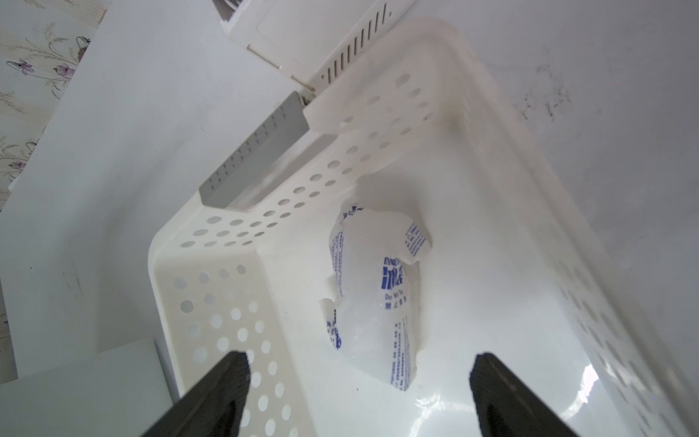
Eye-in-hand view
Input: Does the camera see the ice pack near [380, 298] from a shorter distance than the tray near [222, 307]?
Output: Yes
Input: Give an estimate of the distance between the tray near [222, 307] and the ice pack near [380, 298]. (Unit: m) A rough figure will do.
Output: 0.12 m or so.
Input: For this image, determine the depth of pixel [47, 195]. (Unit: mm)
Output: About 466 mm from the camera.
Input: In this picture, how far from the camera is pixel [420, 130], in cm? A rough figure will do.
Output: Roughly 17 cm.
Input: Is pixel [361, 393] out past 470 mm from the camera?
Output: No
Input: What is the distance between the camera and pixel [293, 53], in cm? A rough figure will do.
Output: Close to 17 cm.
